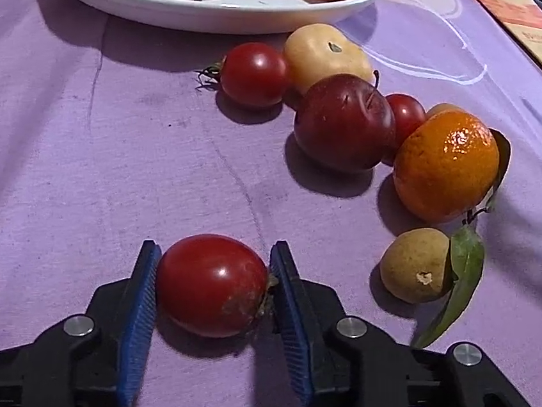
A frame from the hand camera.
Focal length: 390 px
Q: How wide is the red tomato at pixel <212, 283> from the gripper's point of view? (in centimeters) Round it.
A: 3 centimeters
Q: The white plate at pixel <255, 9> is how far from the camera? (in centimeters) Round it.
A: 17 centimeters
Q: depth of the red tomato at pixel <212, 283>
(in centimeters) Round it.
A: 10 centimeters
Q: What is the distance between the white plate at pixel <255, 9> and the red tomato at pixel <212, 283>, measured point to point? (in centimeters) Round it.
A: 13 centimeters
